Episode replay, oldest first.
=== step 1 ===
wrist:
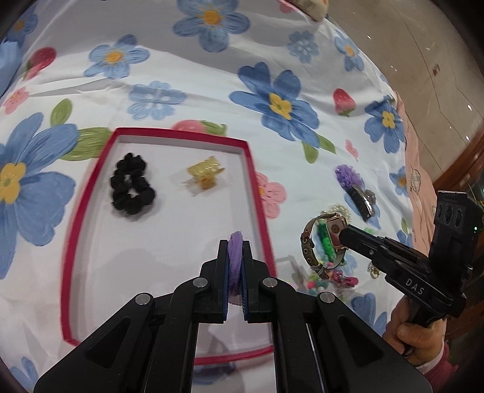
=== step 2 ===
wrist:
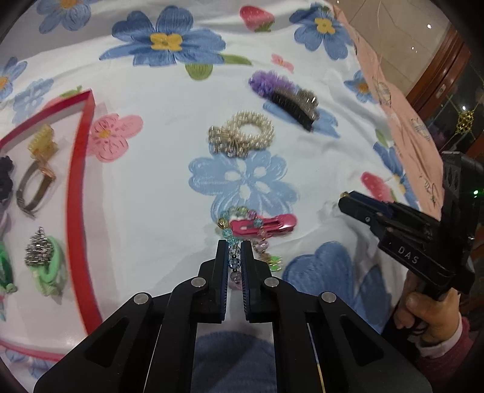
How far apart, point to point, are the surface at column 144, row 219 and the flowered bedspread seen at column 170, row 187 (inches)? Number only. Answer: 1.4
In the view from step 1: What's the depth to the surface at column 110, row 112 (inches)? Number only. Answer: 9.8
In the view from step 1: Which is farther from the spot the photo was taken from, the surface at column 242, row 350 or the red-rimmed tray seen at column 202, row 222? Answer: red-rimmed tray seen at column 202, row 222
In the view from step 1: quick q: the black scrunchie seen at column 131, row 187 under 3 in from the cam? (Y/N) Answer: N
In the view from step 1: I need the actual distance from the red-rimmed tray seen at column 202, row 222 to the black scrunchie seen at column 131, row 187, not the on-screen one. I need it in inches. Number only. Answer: 3.7
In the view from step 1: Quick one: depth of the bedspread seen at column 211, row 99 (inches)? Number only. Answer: 13.3
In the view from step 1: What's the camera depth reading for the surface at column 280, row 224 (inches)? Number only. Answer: 10.1
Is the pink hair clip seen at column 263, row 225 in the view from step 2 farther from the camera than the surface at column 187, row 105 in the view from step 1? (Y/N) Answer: N
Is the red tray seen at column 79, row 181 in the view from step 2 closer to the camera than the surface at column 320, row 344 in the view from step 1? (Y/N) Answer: N
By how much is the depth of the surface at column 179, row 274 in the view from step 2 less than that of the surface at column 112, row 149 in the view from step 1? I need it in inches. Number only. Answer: 3.9
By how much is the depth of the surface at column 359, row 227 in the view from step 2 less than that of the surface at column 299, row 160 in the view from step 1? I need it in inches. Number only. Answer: 6.4
